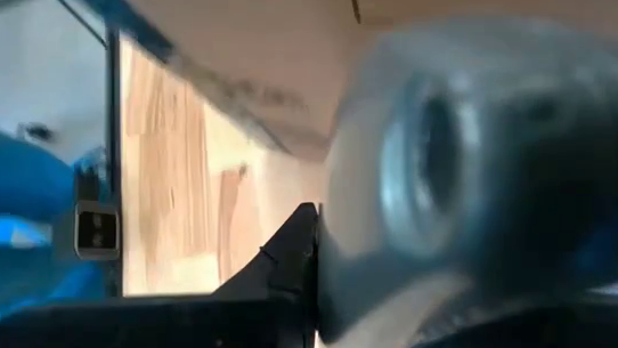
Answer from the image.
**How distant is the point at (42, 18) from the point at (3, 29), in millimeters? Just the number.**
214

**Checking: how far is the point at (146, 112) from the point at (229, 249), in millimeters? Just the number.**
174

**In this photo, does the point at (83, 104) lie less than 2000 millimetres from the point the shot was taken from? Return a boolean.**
true

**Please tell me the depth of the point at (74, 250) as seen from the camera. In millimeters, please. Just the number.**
305

